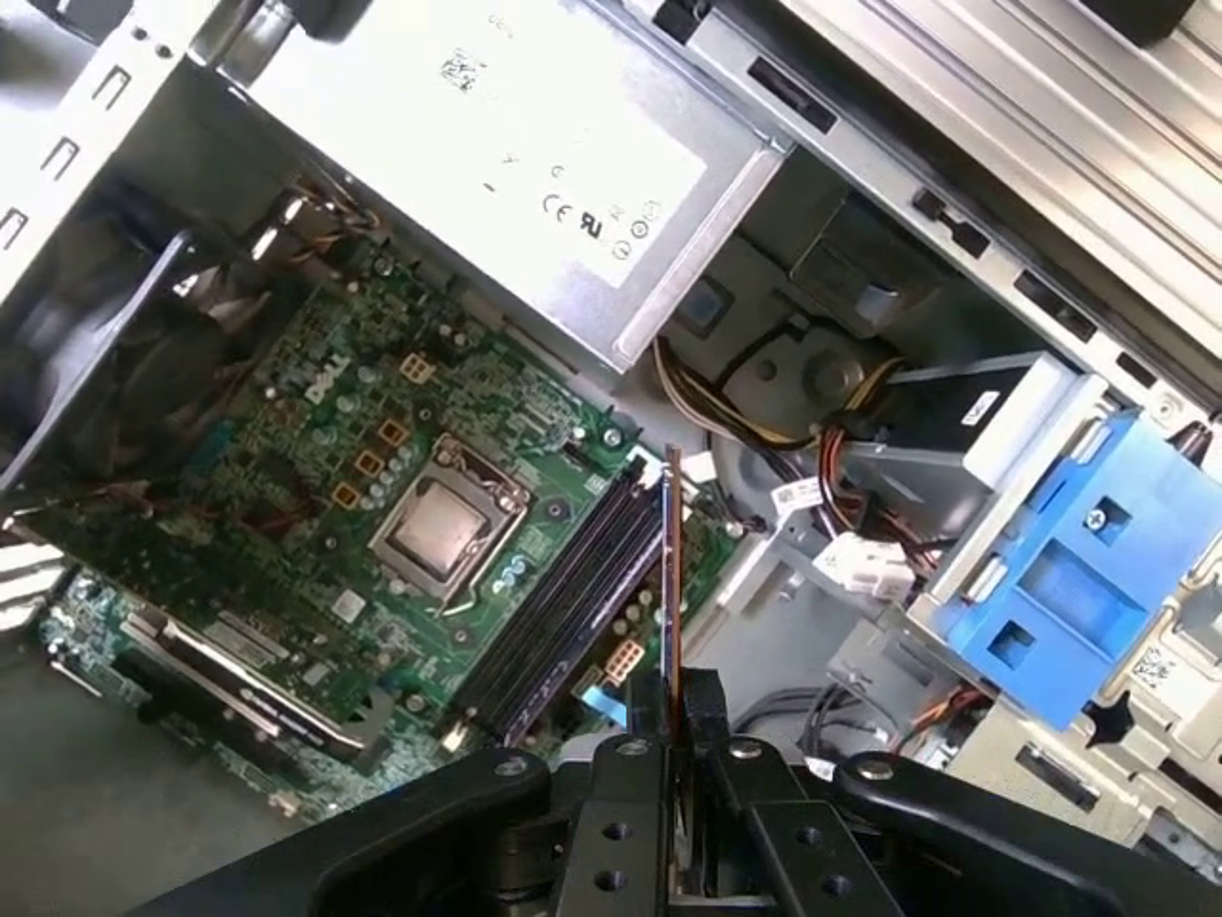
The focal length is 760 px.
Would the processor socket go between two walls 4 inches apart? Return a boolean.
true

Guess how far the motherboard is from the lens.
about 13.9 inches

